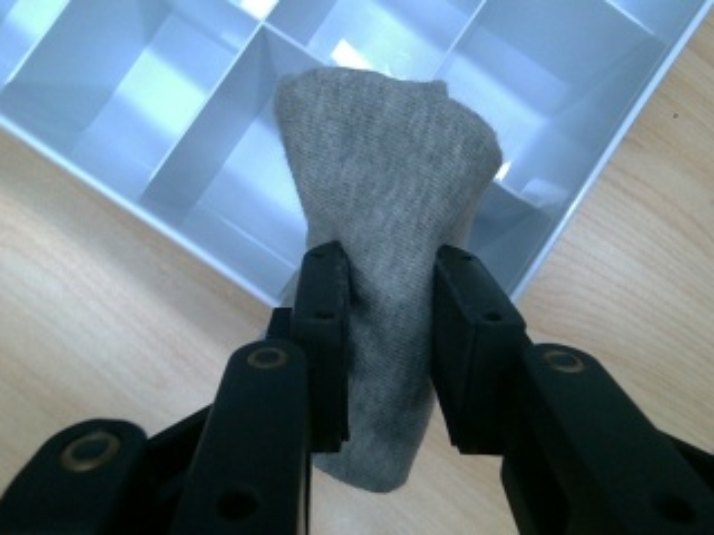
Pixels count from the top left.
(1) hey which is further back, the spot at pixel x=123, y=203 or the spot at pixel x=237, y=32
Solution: The spot at pixel x=237, y=32 sits farther back.
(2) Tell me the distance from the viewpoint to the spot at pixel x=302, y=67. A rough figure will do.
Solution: 8 inches from the camera.
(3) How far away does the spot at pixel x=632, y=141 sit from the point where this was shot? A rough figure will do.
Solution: Depth: 9 inches.
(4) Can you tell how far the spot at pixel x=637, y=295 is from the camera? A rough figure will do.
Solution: Depth: 9 inches.
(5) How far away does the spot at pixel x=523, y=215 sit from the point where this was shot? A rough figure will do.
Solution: Close to 7 inches.
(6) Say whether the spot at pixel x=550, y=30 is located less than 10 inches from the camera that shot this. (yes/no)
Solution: yes
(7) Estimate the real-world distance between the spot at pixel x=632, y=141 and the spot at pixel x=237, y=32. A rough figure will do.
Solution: It comes to 8 inches.
